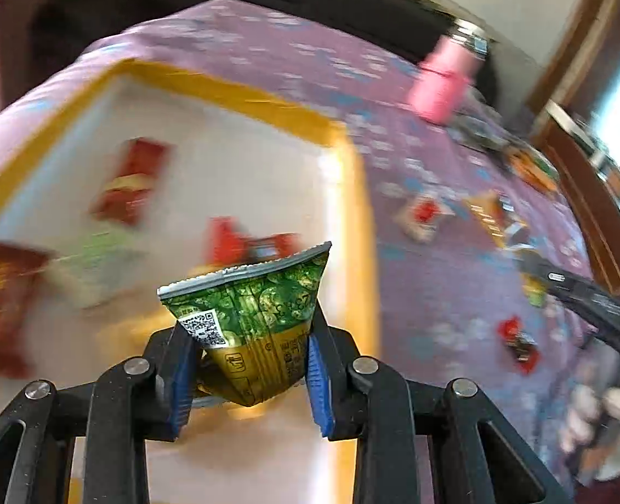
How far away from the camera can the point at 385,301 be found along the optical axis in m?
0.258

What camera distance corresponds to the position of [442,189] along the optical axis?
39.8cm

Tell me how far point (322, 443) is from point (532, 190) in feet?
2.034

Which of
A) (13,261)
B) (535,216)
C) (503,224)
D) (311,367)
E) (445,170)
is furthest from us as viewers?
(535,216)

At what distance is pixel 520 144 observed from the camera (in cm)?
51.9

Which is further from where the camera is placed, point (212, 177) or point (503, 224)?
point (503, 224)

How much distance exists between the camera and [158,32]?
1.141ft

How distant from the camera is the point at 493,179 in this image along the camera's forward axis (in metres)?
0.492

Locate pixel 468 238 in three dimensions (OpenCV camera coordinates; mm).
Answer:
(186, -11, 363)

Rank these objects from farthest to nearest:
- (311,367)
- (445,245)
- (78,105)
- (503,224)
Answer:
(503,224)
(445,245)
(78,105)
(311,367)

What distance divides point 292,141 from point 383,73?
1.296 feet

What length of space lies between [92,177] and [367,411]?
0.230 m

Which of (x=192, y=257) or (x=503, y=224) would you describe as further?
(x=503, y=224)

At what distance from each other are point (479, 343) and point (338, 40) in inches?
24.52

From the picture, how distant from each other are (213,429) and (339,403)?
0.110m

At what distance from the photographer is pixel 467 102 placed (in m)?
0.679

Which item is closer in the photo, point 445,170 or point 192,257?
point 192,257

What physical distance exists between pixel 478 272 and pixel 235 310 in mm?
316

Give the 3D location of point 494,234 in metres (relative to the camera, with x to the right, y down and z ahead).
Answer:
(0.236, -0.015, 0.383)

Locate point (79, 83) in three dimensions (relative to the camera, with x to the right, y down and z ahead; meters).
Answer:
(-0.221, -0.162, 0.243)

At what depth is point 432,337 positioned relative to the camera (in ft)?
0.846

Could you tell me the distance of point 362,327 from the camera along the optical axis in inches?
7.43

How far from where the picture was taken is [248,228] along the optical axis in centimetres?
23.9
